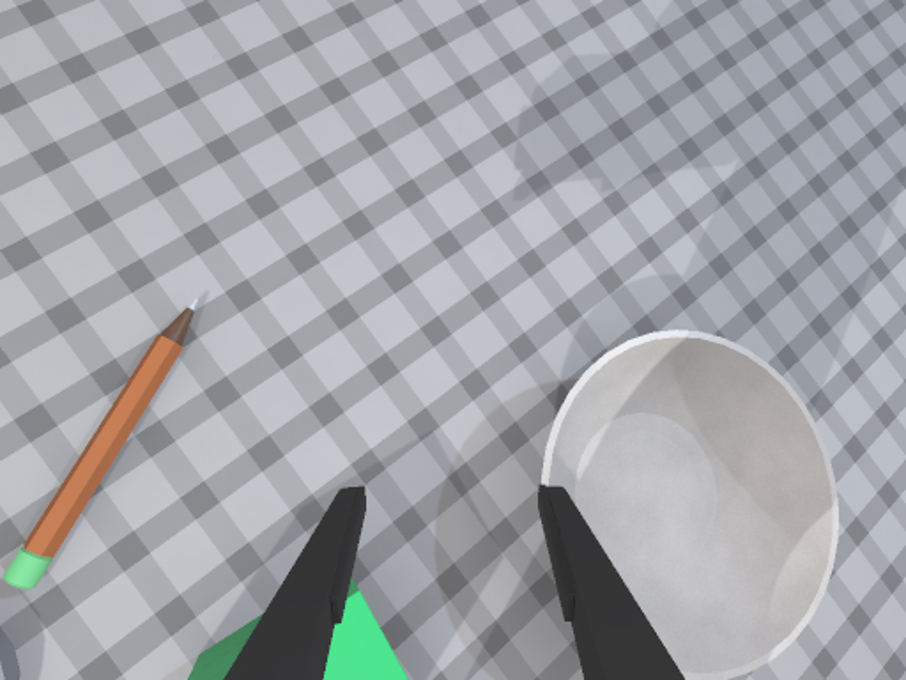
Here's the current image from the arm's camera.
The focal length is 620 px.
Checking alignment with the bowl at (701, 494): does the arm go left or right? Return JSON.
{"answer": "right"}
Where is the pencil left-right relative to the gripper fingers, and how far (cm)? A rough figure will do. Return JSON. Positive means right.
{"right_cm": -13}
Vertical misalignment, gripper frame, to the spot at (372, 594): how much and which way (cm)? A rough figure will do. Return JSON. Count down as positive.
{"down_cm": 11}
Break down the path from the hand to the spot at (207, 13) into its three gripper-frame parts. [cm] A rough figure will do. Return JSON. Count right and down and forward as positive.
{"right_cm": -11, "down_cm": -12, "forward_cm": 21}
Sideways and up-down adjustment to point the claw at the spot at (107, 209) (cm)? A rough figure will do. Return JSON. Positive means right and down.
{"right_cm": -14, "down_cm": -4}
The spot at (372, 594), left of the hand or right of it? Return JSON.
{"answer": "left"}
